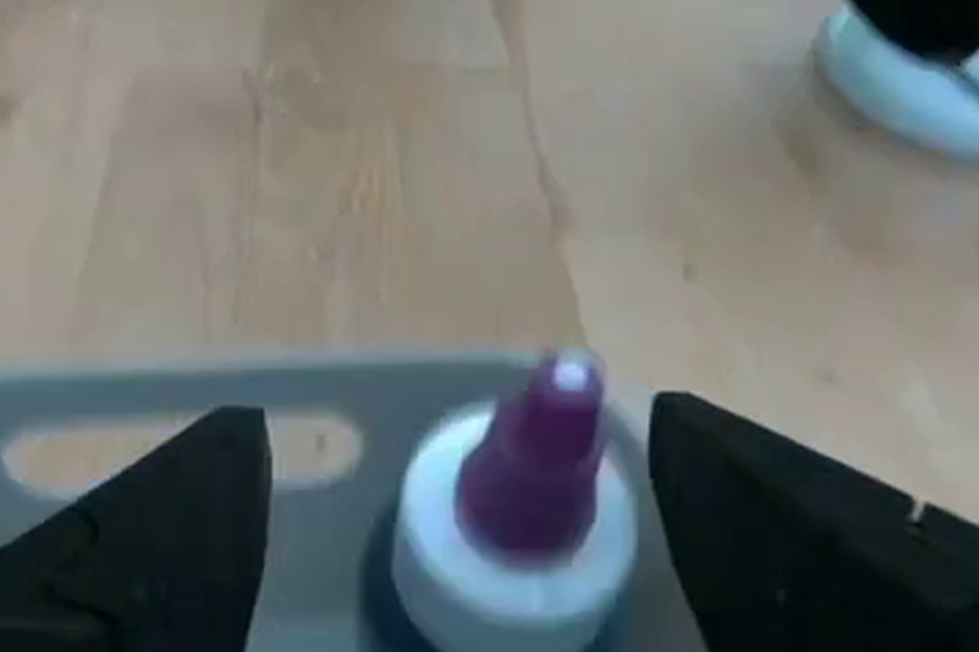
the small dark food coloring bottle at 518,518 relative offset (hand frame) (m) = right: 0.01, then down: 0.01, then back: 0.01
